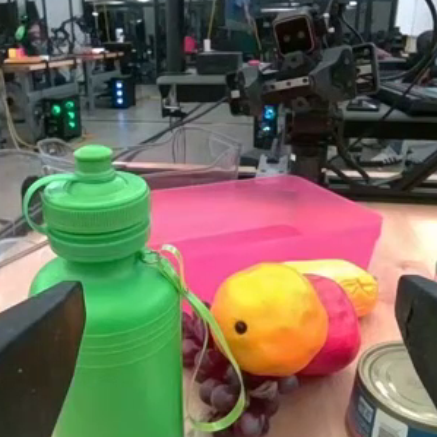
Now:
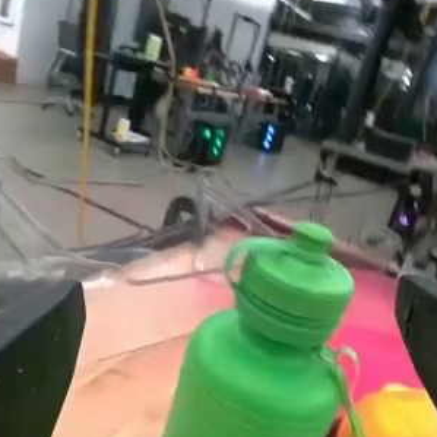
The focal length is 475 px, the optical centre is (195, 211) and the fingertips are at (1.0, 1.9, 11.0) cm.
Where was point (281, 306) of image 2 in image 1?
[86, 229]
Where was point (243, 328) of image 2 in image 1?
[68, 265]
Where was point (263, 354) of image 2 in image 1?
[92, 279]
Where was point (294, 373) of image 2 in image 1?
[125, 284]
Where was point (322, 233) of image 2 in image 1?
[99, 151]
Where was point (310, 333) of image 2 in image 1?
[124, 243]
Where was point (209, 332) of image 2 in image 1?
[43, 282]
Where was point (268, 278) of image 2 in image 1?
[65, 210]
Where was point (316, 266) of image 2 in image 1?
[107, 183]
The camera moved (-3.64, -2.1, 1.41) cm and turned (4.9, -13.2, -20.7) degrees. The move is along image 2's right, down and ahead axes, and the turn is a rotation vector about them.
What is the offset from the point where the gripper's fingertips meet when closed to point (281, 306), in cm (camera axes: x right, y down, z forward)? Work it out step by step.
Match in image 1: (86, 229)
Lens distortion: small
Corrected for the turn = (86, 229) rotated by (-4.9, 13.2, 20.7) degrees = (188, 249)
Shift in x = 188 - 281 = -93 px
Pixels from centre = 188 - 195 = -7 px
Depth = (focal length × move right - pixels from centre × move ahead) / shift = (475 × (-3.64) - (-7) × 1.41) / (-93) = (-1729 - (-9.87)) / (-93) = -1719.13 / (-93) = 18.5 cm
Right of the camera = (x - centre x) × depth / focal length = (281 - 195) × 18.5 / 475 = 3.3 cm
Down from the camera = (y - centre y) × depth / focal length = (306 - 211) × 18.5 / 475 = 3.7 cm
From the fingertips = (right, down, depth) - fingertips = (3.3, 3.7, 18.5) - (1.0, 1.9, 11.0) = (2.3, 1.8, 7.5) cm
Between the fingers? no
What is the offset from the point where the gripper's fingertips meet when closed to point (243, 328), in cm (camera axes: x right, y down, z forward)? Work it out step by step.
Match in image 1: (68, 265)
Lens distortion: small
Corrected for the turn = (68, 265) rotated by (-4.9, 13.2, 20.7) degrees = (160, 275)
Shift in x = 160 - 243 = -83 px
Pixels from centre = 160 - 195 = -35 px
Depth = (focal length × move right - pixels from centre × move ahead) / shift = (475 × (-3.64) - (-35) × 1.41) / (-83) = (-1729 - (-49.35)) / (-83) = -1679.65 / (-83) = 20.2 cm
Right of the camera = (x - centre x) × depth / focal length = (243 - 195) × 20.2 / 475 = 2.0 cm
Down from the camera = (y - centre y) × depth / focal length = (328 - 211) × 20.2 / 475 = 5.0 cm
From the fingertips = (right, down, depth) - fingertips = (2.0, 5.0, 20.2) - (1.0, 1.9, 11.0) = (1.0, 3.1, 9.2) cm
Between the fingers? no
